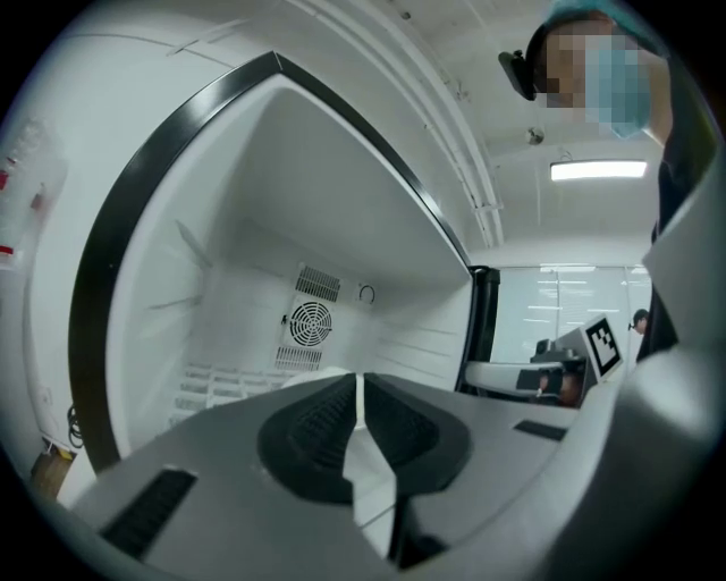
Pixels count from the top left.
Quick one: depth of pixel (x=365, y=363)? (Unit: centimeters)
Approximately 38.5cm.

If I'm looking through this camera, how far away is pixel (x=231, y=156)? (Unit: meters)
Roughly 0.073m.

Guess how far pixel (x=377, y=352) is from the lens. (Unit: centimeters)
About 38.6cm from the camera.

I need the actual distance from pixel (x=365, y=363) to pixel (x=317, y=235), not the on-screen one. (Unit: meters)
About 0.302m.

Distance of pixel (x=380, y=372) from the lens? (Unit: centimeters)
Looks like 35.8cm.

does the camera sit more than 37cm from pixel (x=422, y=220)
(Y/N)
N

